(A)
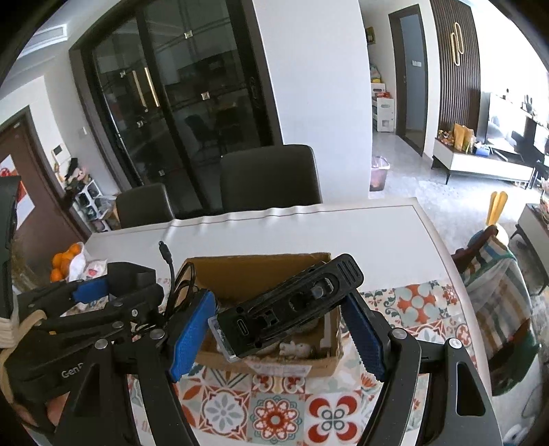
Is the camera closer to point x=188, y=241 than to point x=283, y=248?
No.

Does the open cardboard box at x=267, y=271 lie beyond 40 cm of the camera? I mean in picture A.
No.

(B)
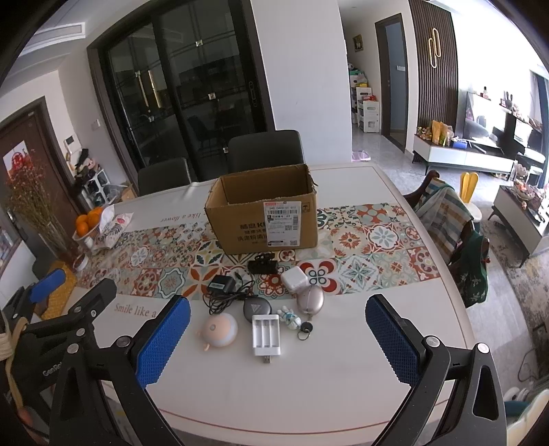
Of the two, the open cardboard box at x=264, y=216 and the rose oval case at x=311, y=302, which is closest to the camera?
rose oval case

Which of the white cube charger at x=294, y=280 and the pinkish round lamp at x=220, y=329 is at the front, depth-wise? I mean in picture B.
pinkish round lamp

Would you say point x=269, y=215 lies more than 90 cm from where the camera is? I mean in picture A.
No.

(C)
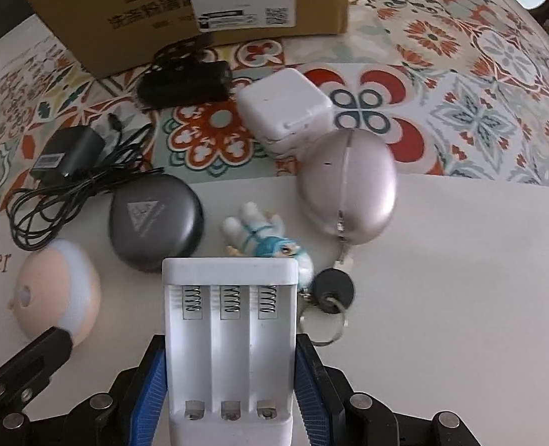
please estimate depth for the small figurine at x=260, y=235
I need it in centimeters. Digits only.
14.5

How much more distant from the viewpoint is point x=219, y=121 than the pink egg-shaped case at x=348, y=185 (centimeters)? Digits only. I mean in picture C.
6.0

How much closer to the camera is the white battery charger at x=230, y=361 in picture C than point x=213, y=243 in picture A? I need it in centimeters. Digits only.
47.2

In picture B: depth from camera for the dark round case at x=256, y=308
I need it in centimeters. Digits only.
37.9

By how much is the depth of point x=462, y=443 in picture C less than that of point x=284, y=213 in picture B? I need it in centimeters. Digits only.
37.8

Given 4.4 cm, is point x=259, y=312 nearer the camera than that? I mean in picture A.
No.

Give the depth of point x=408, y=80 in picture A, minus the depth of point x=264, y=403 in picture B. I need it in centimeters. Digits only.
183.9

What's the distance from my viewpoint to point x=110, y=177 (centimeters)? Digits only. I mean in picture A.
148.3

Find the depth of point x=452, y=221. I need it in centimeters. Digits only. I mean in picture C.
15.7

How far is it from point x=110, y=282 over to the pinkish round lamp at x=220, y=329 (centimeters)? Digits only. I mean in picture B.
26.1

